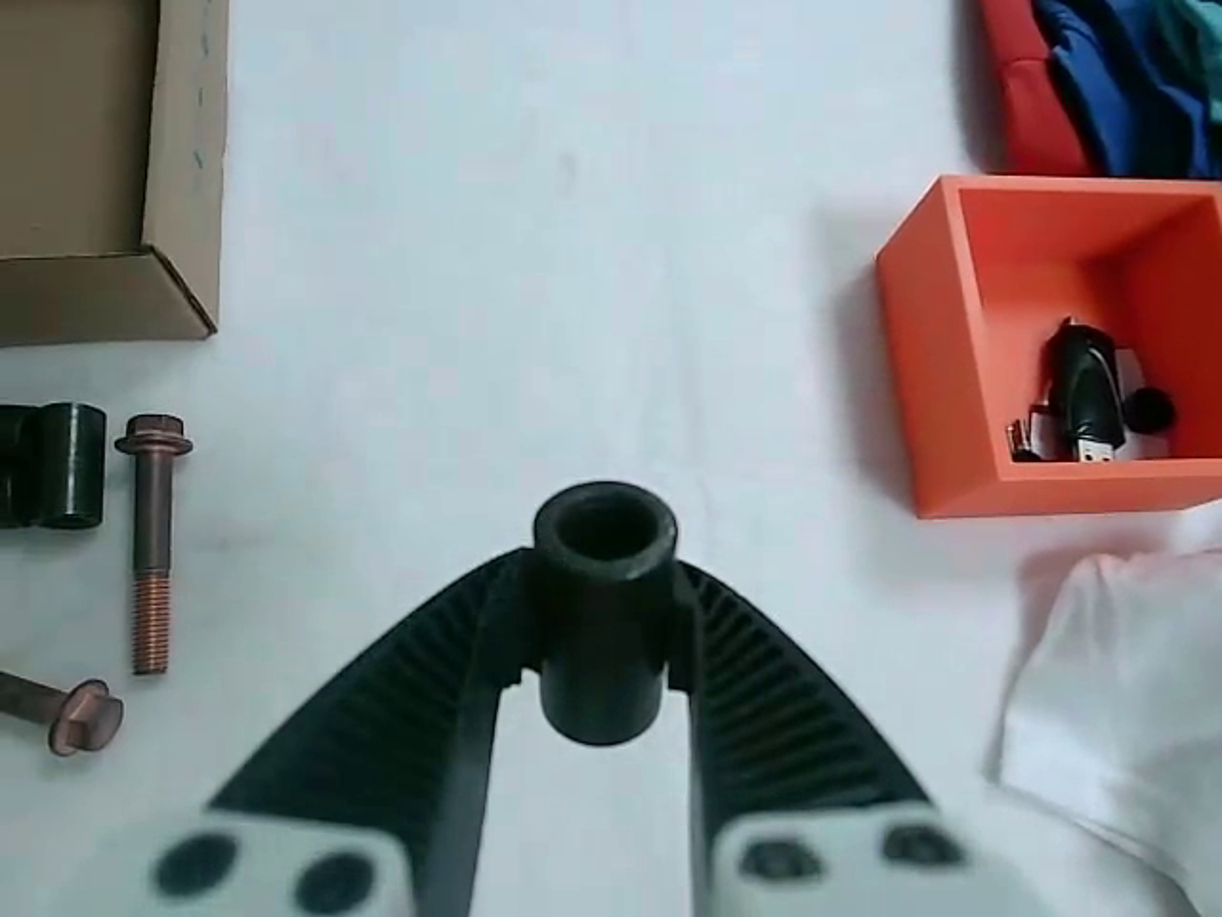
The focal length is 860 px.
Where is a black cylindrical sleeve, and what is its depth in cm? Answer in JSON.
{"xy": [606, 660], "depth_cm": 12.7}
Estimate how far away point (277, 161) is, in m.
0.29
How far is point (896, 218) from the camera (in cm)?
31.7
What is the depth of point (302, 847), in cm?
7.5
